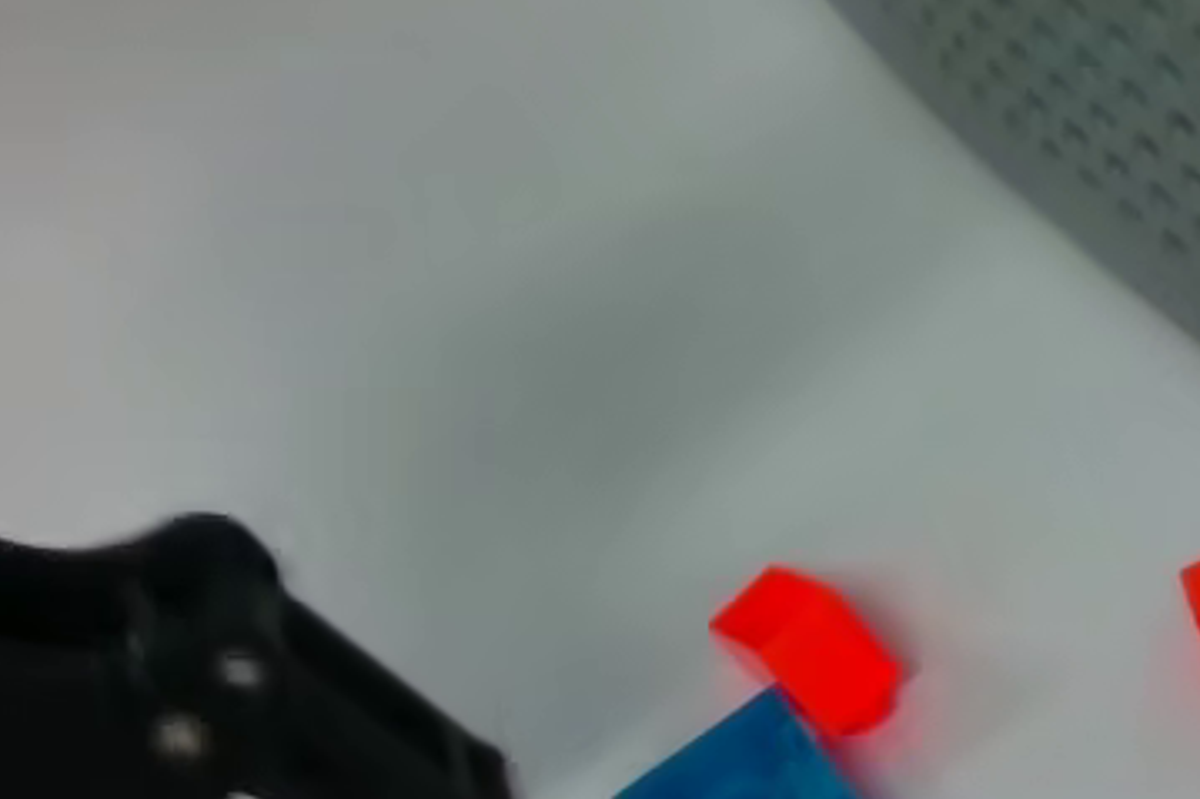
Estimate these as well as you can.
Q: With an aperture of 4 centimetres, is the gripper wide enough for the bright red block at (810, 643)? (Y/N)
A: Y
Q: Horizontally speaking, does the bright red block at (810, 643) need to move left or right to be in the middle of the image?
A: left
